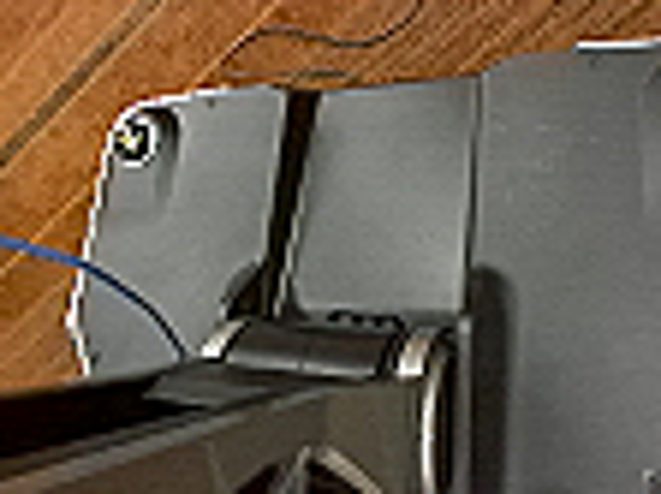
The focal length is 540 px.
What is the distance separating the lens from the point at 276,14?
0.858 metres

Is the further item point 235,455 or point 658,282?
point 658,282

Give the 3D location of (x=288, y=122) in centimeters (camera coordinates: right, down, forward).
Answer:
(-3.9, -12.2, 53.1)

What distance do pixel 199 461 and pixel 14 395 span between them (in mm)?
98

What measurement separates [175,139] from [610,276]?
437mm

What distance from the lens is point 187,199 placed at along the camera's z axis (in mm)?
556

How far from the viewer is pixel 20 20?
3.493 feet

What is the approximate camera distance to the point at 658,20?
23.78 inches

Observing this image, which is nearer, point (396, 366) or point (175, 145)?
point (396, 366)

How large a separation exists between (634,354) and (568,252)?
85 mm

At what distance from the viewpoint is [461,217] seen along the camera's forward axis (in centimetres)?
45.4

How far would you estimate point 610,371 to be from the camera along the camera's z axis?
36.1 centimetres

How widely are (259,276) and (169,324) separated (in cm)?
9.9

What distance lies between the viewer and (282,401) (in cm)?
23.1

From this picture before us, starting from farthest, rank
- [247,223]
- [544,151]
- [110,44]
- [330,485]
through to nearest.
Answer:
[110,44] → [247,223] → [544,151] → [330,485]

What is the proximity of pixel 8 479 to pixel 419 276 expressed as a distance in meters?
0.351

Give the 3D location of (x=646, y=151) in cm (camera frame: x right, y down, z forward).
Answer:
(23.5, -7.1, 37.8)

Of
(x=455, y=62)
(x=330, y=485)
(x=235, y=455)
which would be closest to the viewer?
(x=235, y=455)

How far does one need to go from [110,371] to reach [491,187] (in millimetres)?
402

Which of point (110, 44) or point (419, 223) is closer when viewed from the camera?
point (419, 223)

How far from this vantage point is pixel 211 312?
0.510 meters

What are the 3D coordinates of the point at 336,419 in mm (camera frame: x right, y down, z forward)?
(3, 83, 258)

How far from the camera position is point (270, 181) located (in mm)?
515
